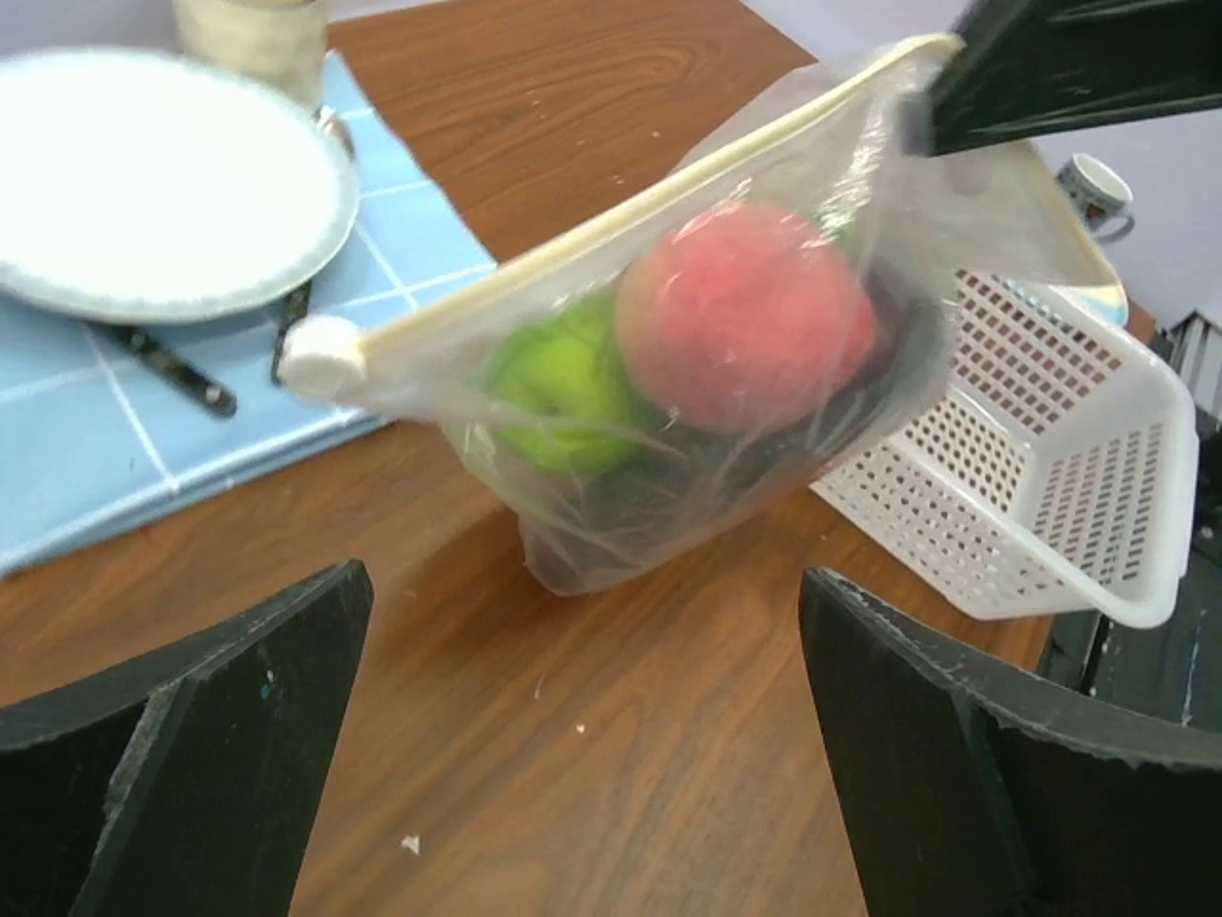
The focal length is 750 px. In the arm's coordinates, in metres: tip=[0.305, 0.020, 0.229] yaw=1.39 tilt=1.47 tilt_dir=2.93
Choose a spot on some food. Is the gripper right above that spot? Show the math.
Food: pixel (745, 316)
Where the gripper would land: (458, 805)
Offset right in the picture ≈ 0.040 m
Offset up in the picture ≈ 0.080 m
Picture right, in the arm's axes = (cos(yaw), sin(yaw)) = (cos(1.39), sin(1.39)) = (0.180, 0.984)
Picture up, in the arm's axes = (-sin(yaw), cos(yaw)) = (-0.984, 0.180)
Move = offset right × picture right + offset up × picture up = 0.040 × (0.180, 0.984) + 0.080 × (-0.984, 0.180) = (-0.072, 0.054) m
Target = tip + move = (0.305, 0.020) + (-0.072, 0.054) = (0.233, 0.074) m
Distance to move = √((-0.072)² + 0.054²) = 0.090 m
Lined up (within 0.02 m)? 0.090 ≥ 0.02, so no
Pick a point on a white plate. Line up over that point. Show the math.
White plate: pixel (176, 191)
Where the gripper would land: (458, 805)
Offset right in the picture ≈ -0.198 m
Offset up in the picture ≈ 0.300 m
Picture right, in the arm's axes = (cos(yaw), sin(yaw)) = (cos(1.39), sin(1.39)) = (0.180, 0.984)
Picture up, in the arm's axes = (-sin(yaw), cos(yaw)) = (-0.984, 0.180)
Move = offset right × picture right + offset up × picture up = -0.198 × (0.180, 0.984) + 0.300 × (-0.984, 0.180) = (-0.331, -0.141) m
Target = tip + move = (0.305, 0.020) + (-0.331, -0.141) = (-0.026, -0.121) m
Distance to move = √((-0.331)² + (-0.141)²) = 0.360 m
Lined up to begin with (within 0.02 m)? 0.360 ≥ 0.02, so no
